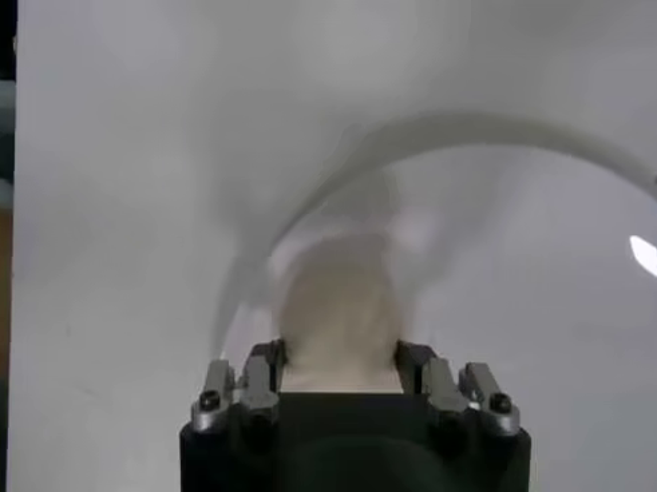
[request] Tell me how far into the scene the spot at (394, 58) sits, measured from the camera.
[reply] 26.3 cm.
[request] Depth of the spot at (88, 79) from the viewer?
[reply] 25.6 cm.
[request] i need the depth for the spot at (30, 448)
[reply] 26.1 cm.
[request] Estimate the distance from the camera to the spot at (170, 264).
[reply] 26.2 cm.
[request] Guess how far the spot at (153, 201) is from the lens.
[reply] 26.0 cm.
[request] What is the distance between the spot at (30, 448) and the spot at (549, 103), measured point to point?
[reply] 38.1 cm.
[request] From where this photo was taken, how far away is the spot at (549, 103)?
[reply] 26.8 cm.
